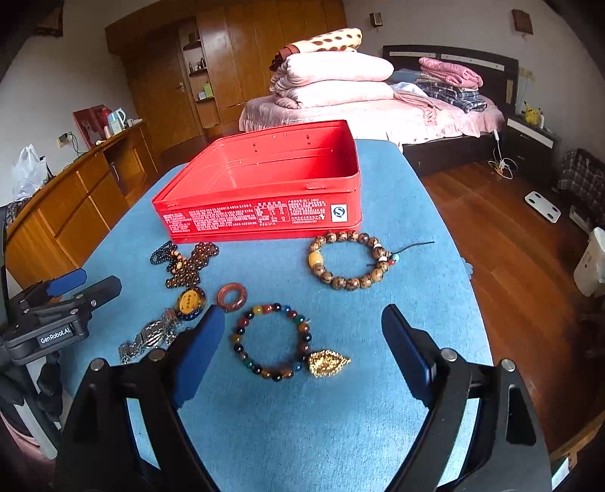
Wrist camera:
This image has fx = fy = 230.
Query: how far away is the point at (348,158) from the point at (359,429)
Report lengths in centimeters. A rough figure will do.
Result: Somewhere around 35 centimetres.
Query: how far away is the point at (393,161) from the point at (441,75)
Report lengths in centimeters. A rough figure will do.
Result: Somewhere around 151 centimetres.
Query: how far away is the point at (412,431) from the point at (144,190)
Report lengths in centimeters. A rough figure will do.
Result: Somewhere around 190 centimetres.
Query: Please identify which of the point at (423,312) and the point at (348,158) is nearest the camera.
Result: The point at (423,312), it seems.
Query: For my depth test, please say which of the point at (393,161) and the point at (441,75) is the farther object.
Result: The point at (441,75), I'd say.
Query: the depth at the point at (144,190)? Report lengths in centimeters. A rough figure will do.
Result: Looks like 141 centimetres.
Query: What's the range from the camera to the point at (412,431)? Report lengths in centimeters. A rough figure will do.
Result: Estimated at 10 centimetres.
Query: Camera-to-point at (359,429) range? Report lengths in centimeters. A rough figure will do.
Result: The point at (359,429) sits about 11 centimetres away.
